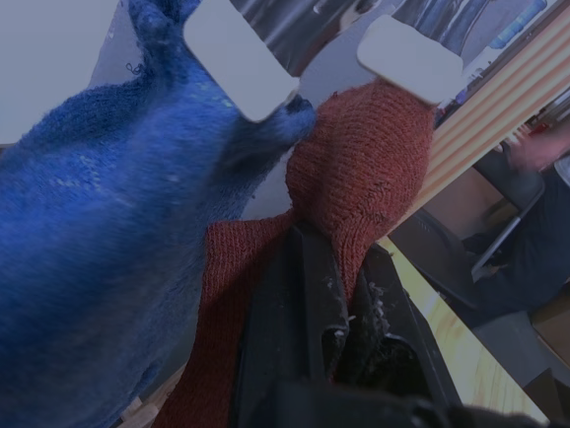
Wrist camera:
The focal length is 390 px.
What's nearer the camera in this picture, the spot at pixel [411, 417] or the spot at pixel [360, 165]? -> The spot at pixel [411, 417] is closest.
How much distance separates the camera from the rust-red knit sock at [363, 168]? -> Estimated at 7.5 cm.
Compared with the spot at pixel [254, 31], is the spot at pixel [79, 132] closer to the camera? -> no
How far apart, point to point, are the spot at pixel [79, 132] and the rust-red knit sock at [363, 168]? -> Estimated: 6.3 cm.
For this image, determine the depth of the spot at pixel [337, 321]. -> I'd say 6.1 cm.
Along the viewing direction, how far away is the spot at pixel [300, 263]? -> Maybe 6.9 cm.
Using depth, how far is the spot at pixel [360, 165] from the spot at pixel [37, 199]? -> About 6.8 cm.
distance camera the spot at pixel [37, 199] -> It's roughly 8.2 cm from the lens.
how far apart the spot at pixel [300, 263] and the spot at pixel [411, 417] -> It's about 3.1 cm.
